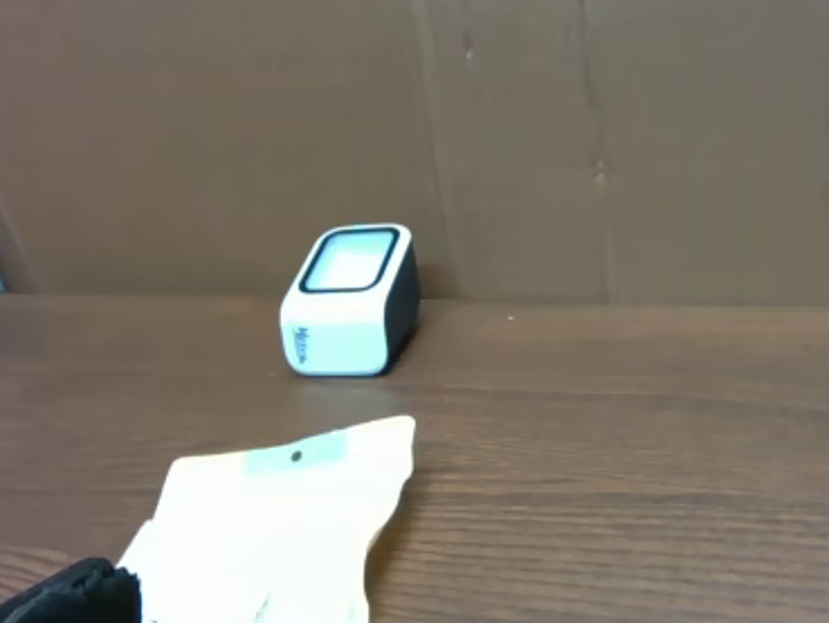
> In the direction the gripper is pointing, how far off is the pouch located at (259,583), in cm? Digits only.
18.7
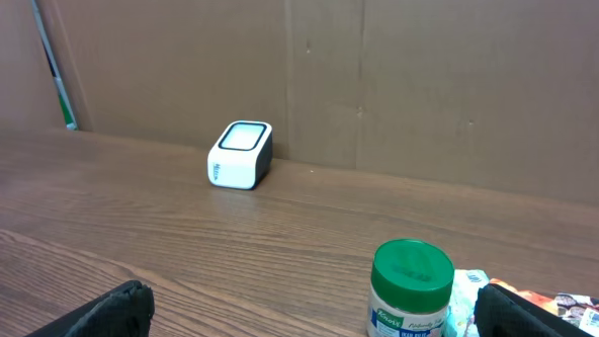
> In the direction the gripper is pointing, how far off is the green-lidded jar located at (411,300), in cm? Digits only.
11.5
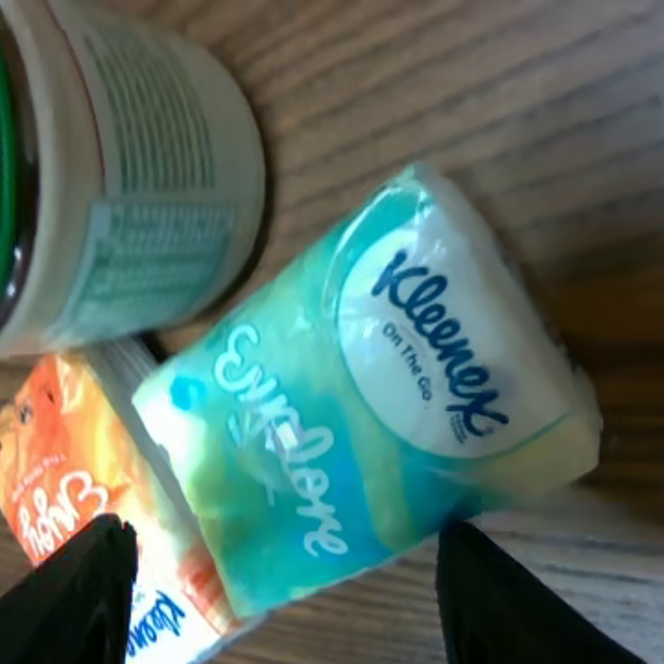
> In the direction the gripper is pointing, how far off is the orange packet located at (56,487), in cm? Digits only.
3.3
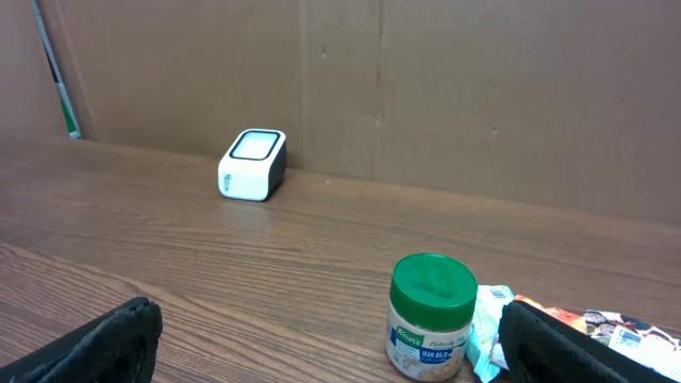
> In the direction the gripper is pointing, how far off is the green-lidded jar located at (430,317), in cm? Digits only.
11.5
